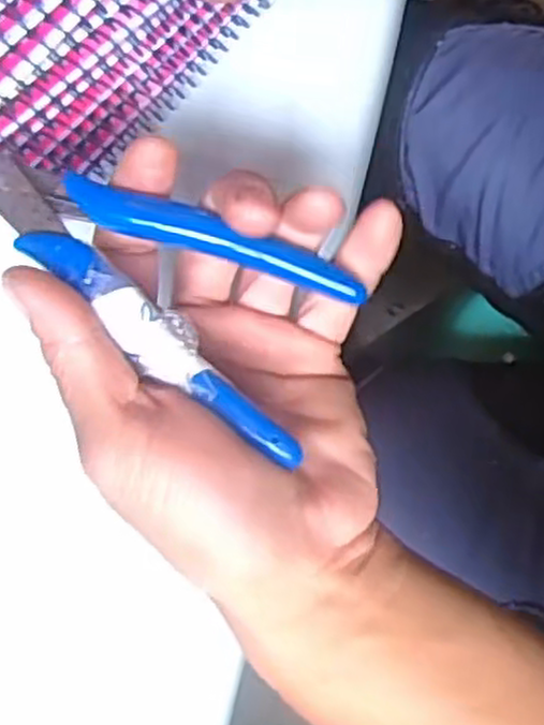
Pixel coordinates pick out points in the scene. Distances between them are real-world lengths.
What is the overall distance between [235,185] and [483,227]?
0.934ft

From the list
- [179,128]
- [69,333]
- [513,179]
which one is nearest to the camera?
[69,333]

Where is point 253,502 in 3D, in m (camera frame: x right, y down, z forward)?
(-0.004, 0.034, 0.202)

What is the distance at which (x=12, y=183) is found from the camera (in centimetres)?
22.6

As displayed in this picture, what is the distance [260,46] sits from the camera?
309 millimetres

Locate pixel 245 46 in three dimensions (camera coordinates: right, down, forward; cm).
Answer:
(-1.1, -12.4, 30.8)

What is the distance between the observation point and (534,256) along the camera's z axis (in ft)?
1.476

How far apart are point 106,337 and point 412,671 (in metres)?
0.120

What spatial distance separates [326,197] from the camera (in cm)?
20.7

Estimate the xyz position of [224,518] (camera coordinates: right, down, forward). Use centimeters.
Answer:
(-1.1, 3.7, 19.9)

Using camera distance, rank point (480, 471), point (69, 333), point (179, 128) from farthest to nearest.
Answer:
point (480, 471), point (179, 128), point (69, 333)

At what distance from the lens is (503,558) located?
0.389m

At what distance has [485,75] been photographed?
17.49 inches

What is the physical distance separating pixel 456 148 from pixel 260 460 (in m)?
0.316

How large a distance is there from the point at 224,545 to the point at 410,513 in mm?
215

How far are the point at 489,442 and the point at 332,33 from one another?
213 millimetres

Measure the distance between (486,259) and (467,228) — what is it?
2.2 centimetres

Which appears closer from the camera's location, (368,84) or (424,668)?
(424,668)

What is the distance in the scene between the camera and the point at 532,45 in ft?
1.494

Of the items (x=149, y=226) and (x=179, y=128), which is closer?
(x=149, y=226)

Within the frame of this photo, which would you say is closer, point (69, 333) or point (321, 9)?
point (69, 333)

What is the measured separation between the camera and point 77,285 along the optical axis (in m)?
0.218

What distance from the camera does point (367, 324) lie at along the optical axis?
1116 millimetres
